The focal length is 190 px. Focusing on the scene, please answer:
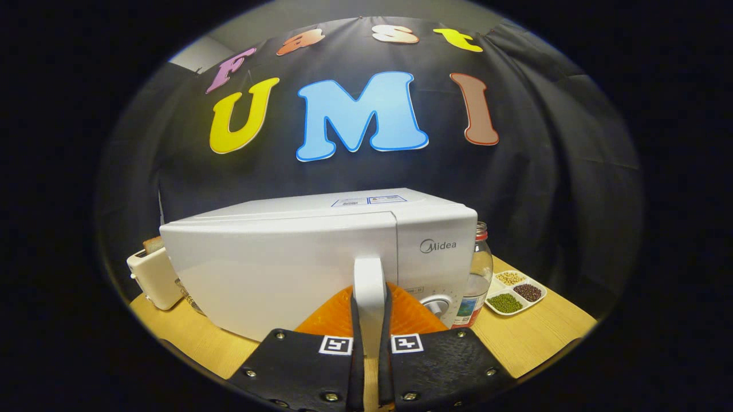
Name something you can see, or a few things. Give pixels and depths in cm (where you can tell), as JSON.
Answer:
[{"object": "cream toaster", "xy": [153, 277]}, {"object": "wooden table", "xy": [532, 343]}, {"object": "red lid", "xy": [481, 237], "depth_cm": 18.0}, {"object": "white microwave", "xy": [298, 257], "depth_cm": 14.1}]

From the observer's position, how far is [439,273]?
14.7cm

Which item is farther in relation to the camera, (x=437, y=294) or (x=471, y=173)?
(x=471, y=173)

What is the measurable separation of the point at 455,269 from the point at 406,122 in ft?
1.397

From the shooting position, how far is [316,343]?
0.061 metres

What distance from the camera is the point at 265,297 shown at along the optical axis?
0.153m

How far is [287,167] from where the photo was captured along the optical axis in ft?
1.510

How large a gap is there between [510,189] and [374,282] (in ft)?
1.924

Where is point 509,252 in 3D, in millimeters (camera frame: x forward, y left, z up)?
(517, -486, -158)

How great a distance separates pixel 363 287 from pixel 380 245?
0.128 feet

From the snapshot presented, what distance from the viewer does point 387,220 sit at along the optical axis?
0.462 ft

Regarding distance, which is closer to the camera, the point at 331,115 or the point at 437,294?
the point at 437,294

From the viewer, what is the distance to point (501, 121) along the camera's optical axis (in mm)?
429

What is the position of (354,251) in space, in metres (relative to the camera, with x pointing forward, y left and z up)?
(0.141, 0.013, -0.034)

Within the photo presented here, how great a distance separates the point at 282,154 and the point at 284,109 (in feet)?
0.556

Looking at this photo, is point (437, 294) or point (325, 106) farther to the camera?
point (325, 106)

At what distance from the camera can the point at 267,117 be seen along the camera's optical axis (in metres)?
0.430

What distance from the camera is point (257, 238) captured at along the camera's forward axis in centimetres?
13.7
